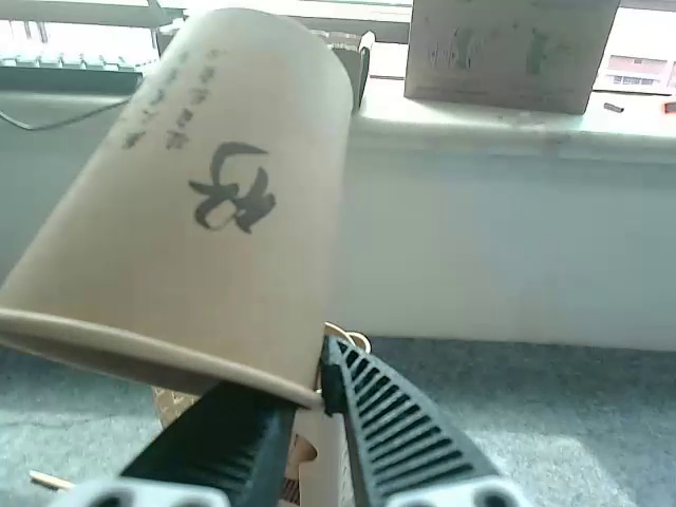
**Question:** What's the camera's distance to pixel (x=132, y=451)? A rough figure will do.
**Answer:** ~43 centimeters

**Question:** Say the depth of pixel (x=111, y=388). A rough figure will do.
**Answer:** ~49 centimeters

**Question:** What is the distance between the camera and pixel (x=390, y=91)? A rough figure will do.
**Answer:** ~50 centimeters

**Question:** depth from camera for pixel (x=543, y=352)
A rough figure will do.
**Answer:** ~57 centimeters

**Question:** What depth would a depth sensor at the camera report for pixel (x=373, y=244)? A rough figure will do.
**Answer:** ~52 centimeters

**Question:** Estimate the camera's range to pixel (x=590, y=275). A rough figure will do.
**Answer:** ~54 centimeters

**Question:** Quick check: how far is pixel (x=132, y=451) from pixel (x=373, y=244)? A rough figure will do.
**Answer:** ~30 centimeters

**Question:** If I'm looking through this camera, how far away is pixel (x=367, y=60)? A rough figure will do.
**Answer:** ~42 centimeters

